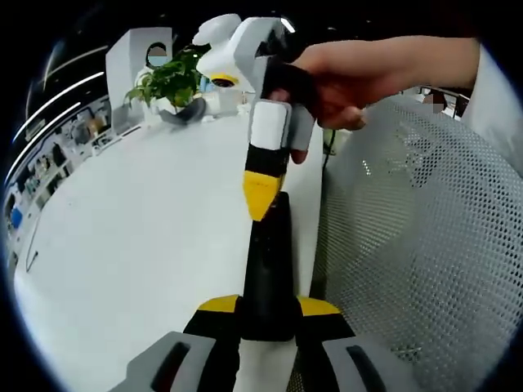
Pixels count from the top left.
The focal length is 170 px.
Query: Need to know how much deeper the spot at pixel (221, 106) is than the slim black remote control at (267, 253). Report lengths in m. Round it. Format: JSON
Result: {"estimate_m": 0.39}
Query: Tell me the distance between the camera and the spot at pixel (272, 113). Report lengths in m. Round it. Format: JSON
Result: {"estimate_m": 0.09}
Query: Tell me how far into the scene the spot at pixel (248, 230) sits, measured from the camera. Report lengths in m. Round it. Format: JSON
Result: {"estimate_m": 0.18}
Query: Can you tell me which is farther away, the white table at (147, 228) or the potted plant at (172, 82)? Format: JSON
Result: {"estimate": "potted plant"}
